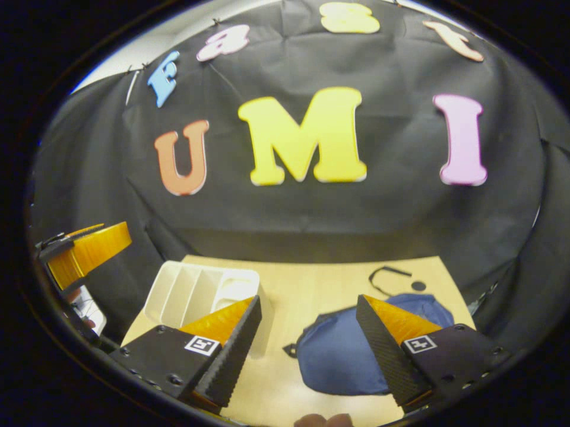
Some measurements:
[INFO] the blue schoolbag at pixel (338, 362) observed depth (centimeters): 28
[INFO] the white bookshelf at pixel (195, 290) observed depth (centimeters): 43
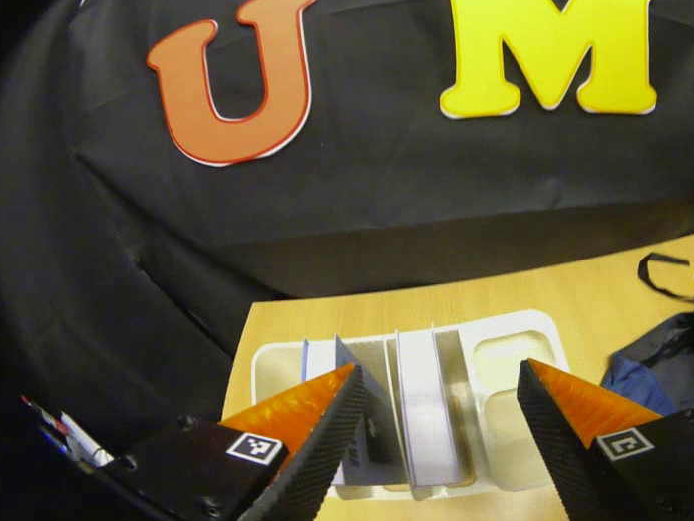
[INFO] the white bookshelf rack at pixel (509, 344) observed depth (centimeters): 30
[INFO] point (425, 312) observed depth (centimeters): 59
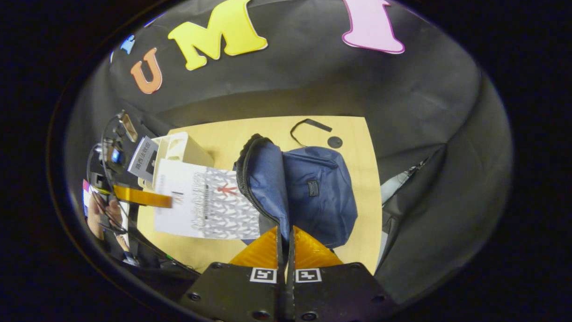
[INFO] the thin black strap at pixel (321, 126) observed depth (centimeters): 56
[INFO] the blue schoolbag at pixel (311, 192) observed depth (centimeters): 40
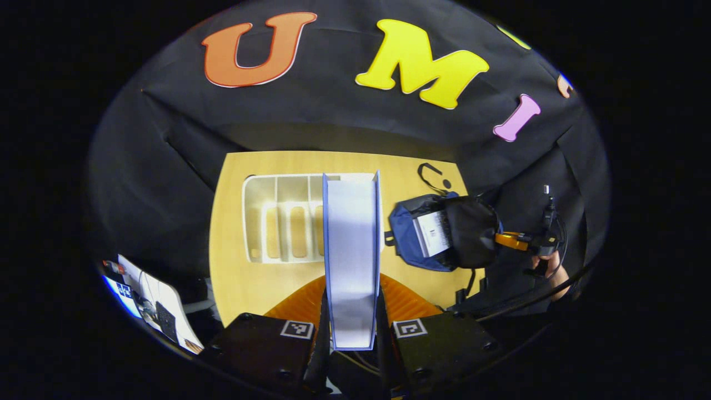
[INFO] point (454, 142) observed depth (centimeters): 63
[INFO] point (416, 193) observed depth (centimeters): 74
